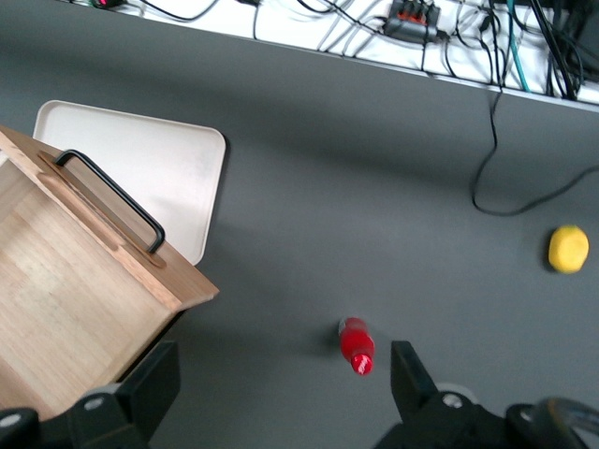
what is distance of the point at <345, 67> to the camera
68.3 cm.

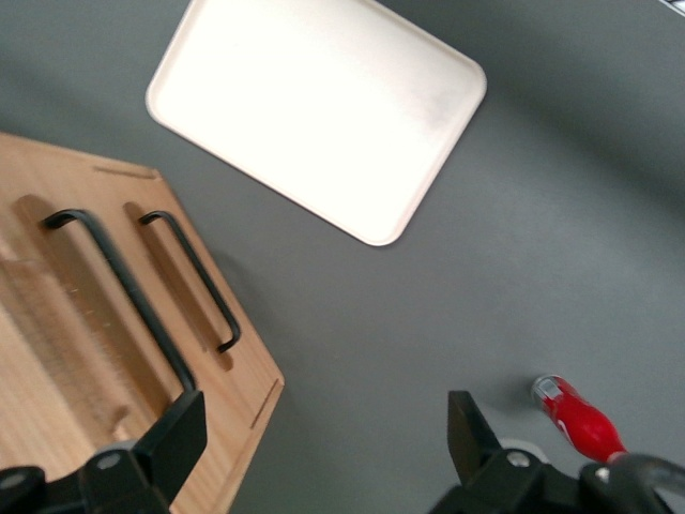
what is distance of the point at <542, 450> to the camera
58.9 cm.

